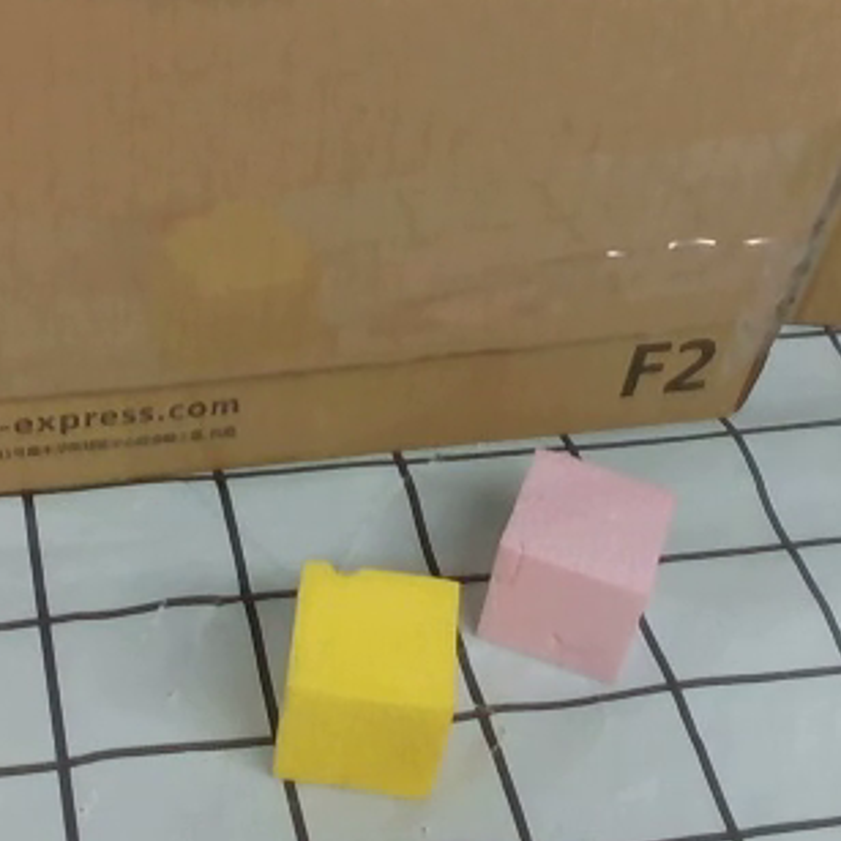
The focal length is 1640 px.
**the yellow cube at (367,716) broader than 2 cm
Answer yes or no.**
yes

